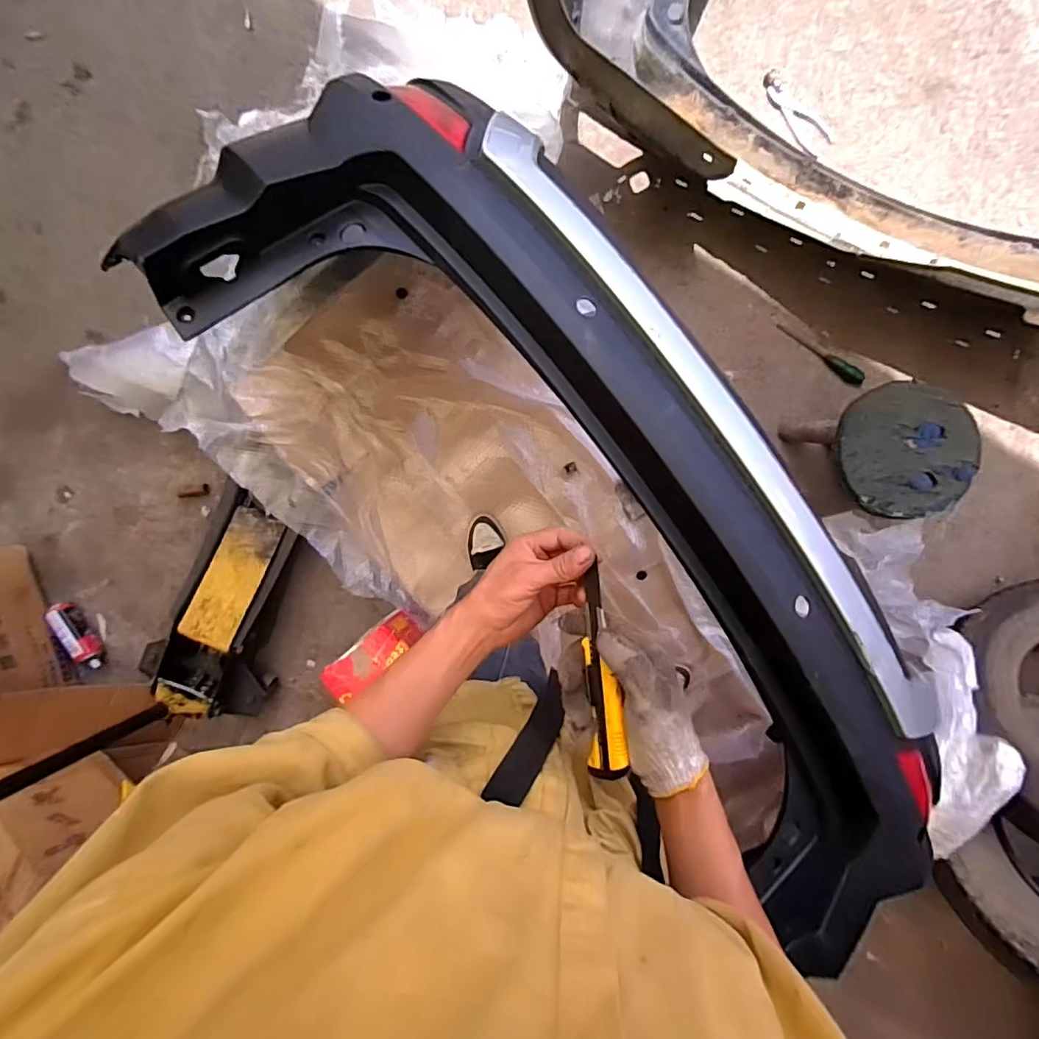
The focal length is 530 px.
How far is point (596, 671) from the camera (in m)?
0.433
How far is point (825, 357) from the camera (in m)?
1.293
